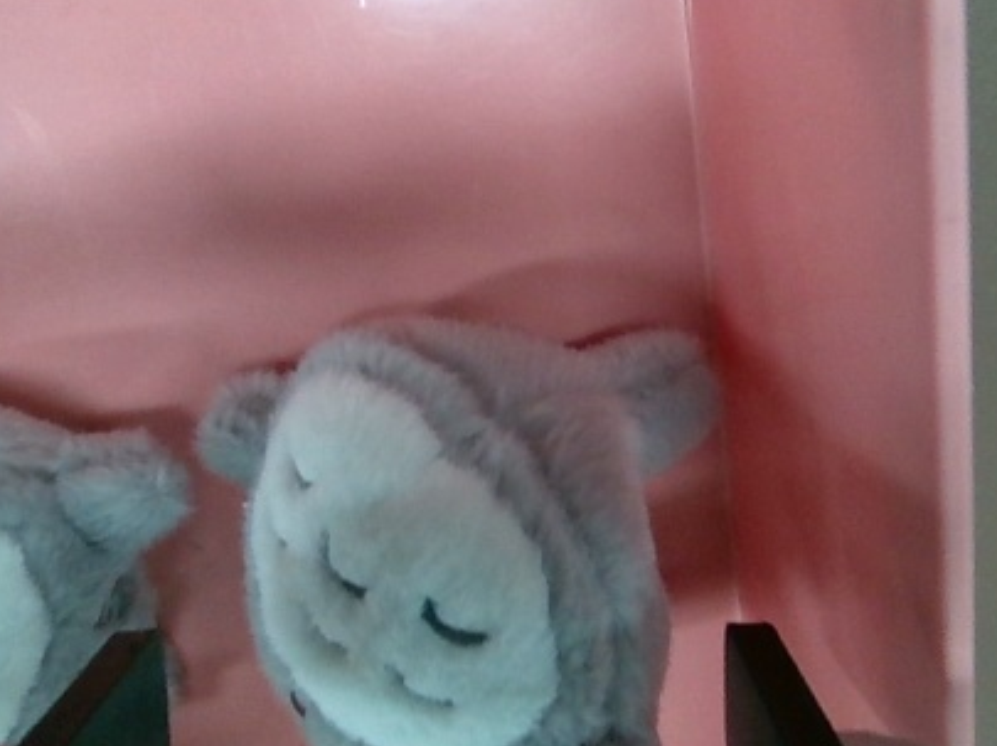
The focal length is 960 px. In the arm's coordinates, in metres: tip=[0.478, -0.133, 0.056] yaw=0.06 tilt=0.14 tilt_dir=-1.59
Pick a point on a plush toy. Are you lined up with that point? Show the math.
Plush toy: at (461, 624)
Where the gripper would land: (445, 643)
Error right in the image ≈ 0.004 m
Error up in the image ≈ 0.011 m
Image right, in the arm's axes = (cos(yaw), sin(yaw)) = (cos(0.06), sin(0.06)) = (0.998, 0.060)
Image up, in the arm's axes = (-sin(yaw), cos(yaw)) = (-0.060, 0.998)
Move = error right · image right + error up · image up = 0.004 · (0.998, 0.060) + 0.011 · (-0.060, 0.998) = (0.003, 0.011) m
Goal = tip + move = (0.478, -0.133) + (0.003, 0.011) = (0.481, -0.122) m
Distance to move = √(0.003² + 0.011²) = 0.011 m
Lined up (within 0.02 m)? 0.011 < 0.02, so yes
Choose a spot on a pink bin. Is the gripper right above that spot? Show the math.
Pink bin: at (171, 40)
Where the gripper would land: (445, 643)
Error right in the image ≈ -0.056 m
Error up in the image ≈ 0.102 m
Image right, in the arm's axes = (cos(yaw), sin(yaw)) = (cos(0.06), sin(0.06)) = (0.998, 0.060)
Image up, in the arm's axes = (-sin(yaw), cos(yaw)) = (-0.060, 0.998)
Move = error right · image right + error up · image up = -0.056 · (0.998, 0.060) + 0.102 · (-0.060, 0.998) = (-0.062, 0.098) m
Goal = tip + move = (0.478, -0.133) + (-0.062, 0.098) = (0.416, -0.035) m
Distance to move = √((-0.062)² + 0.098²) = 0.116 m
Lined up (within 0.02 m)? 0.116 ≥ 0.02, so no
